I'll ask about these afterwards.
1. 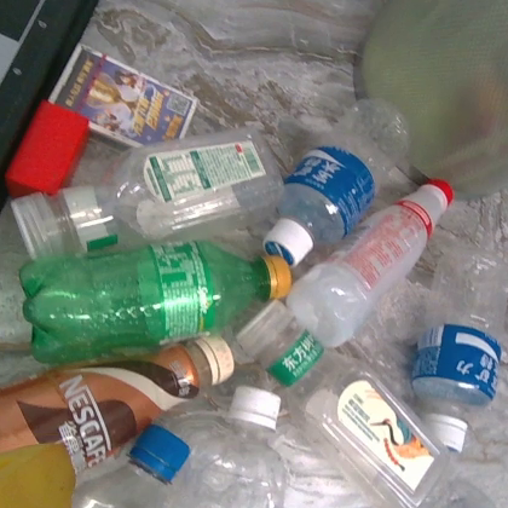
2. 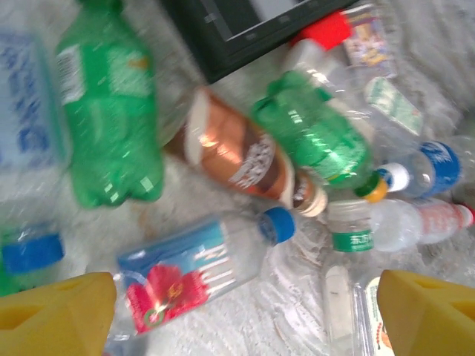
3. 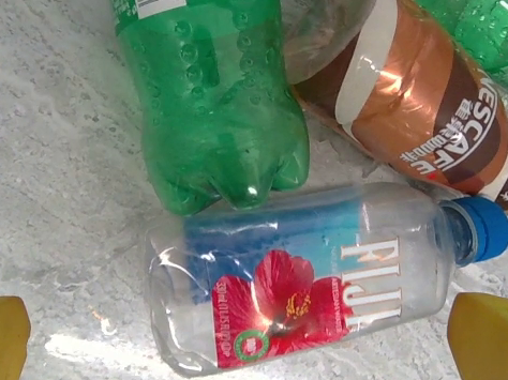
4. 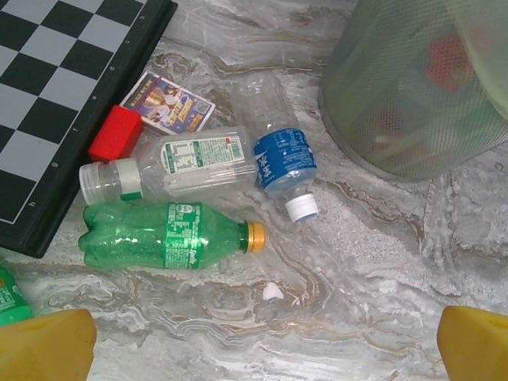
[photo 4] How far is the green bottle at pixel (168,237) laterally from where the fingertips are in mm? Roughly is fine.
left: 80 millimetres
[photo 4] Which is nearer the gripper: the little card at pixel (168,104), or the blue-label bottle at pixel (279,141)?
the blue-label bottle
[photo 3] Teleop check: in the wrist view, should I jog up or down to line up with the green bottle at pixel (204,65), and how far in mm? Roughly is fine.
up: 41 millimetres
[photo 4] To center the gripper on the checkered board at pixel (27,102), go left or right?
left
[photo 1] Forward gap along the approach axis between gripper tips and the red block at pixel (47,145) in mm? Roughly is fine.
231 millimetres
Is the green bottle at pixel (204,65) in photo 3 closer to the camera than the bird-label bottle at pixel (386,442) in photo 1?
yes
